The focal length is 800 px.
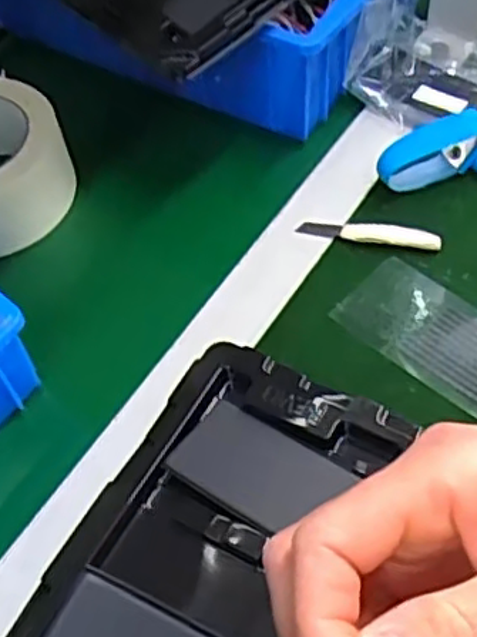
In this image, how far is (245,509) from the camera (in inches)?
12.71

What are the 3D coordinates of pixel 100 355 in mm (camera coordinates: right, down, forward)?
(-91, 25, 529)

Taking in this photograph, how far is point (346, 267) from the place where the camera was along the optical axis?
480 mm

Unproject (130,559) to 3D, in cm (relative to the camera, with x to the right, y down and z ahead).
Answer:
(-4.4, 9.8, 32.2)

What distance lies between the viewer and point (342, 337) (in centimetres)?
45.3

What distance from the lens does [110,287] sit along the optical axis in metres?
0.53

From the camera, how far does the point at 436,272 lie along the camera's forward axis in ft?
1.54

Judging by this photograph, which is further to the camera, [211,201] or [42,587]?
[211,201]

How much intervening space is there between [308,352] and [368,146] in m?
0.17

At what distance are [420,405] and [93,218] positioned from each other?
249mm

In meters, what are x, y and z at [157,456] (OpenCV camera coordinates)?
(-0.035, 0.060, 0.343)

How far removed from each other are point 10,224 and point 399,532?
1.197ft

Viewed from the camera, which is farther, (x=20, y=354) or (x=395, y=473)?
(x=20, y=354)

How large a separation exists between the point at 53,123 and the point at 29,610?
319 millimetres

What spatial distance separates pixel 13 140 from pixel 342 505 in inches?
16.65

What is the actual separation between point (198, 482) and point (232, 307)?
150 millimetres

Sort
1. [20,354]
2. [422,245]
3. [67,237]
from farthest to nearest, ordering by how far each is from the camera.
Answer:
1. [67,237]
2. [422,245]
3. [20,354]

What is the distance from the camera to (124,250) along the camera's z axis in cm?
53.6

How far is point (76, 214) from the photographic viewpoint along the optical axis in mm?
528

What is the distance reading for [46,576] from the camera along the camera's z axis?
0.32 meters

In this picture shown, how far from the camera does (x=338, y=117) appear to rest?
0.55 meters

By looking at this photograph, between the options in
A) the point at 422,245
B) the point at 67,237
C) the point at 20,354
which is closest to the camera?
the point at 20,354

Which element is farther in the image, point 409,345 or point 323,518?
point 409,345
